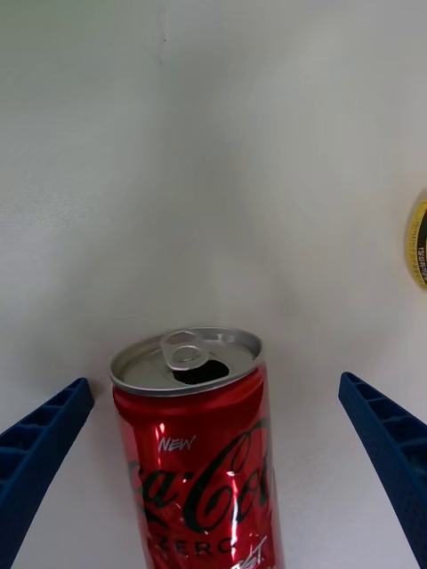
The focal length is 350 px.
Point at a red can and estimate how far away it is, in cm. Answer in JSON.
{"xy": [201, 444], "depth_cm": 9.6}
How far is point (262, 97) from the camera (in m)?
0.138
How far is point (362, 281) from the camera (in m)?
0.163
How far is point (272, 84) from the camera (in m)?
0.138
